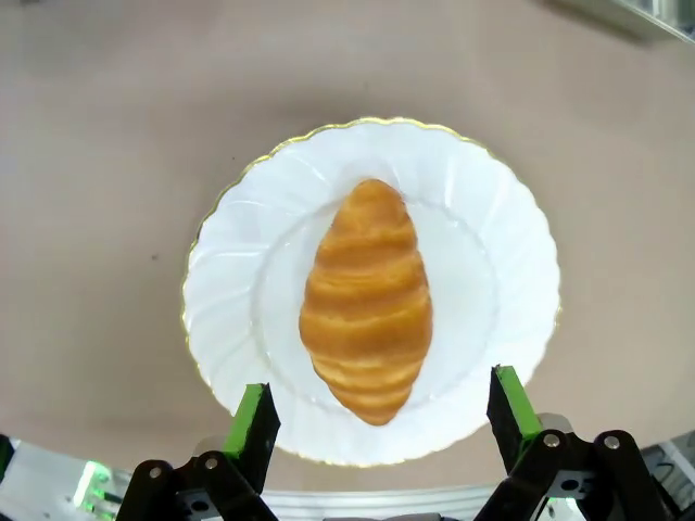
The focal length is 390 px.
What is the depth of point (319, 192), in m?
0.193
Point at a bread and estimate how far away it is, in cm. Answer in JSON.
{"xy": [365, 317], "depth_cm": 18.1}
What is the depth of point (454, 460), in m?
0.279
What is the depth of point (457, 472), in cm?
28.5
